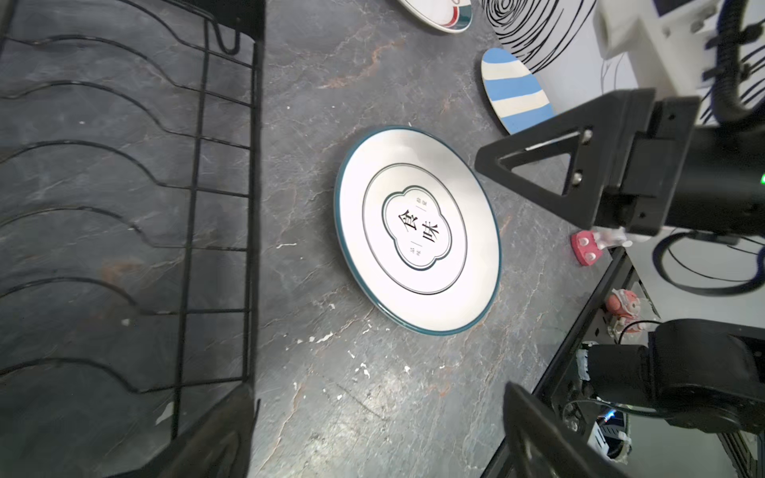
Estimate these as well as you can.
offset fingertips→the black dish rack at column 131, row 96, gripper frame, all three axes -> 16.7 cm left; 8.9 cm up; 14.6 cm forward
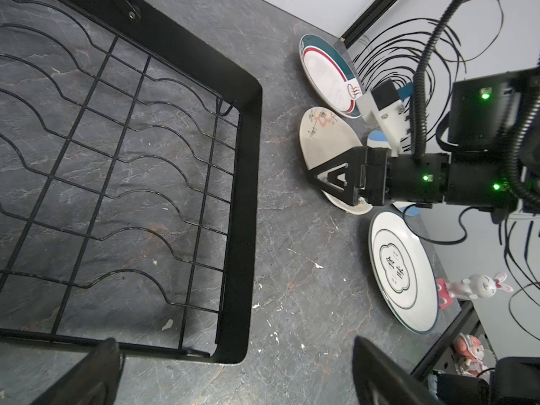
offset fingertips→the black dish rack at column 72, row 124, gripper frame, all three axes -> 14.8 cm left; 4.8 cm up; 17.6 cm forward
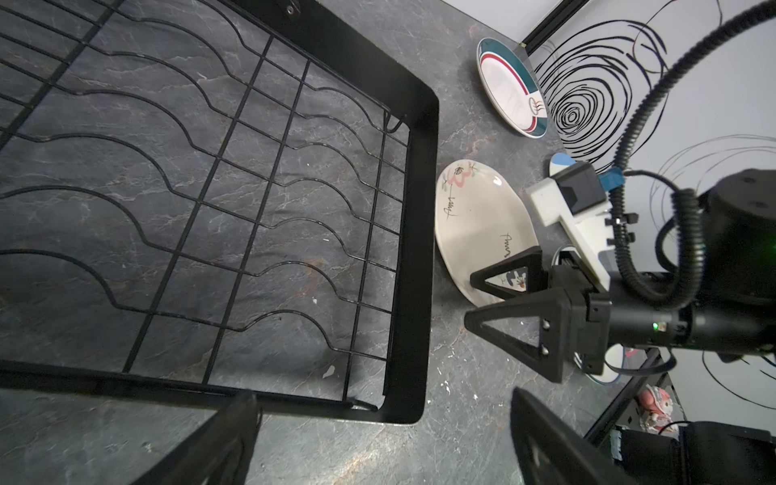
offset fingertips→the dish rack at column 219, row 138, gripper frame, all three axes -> 12.7 cm left; 6.3 cm up; 16.6 cm forward
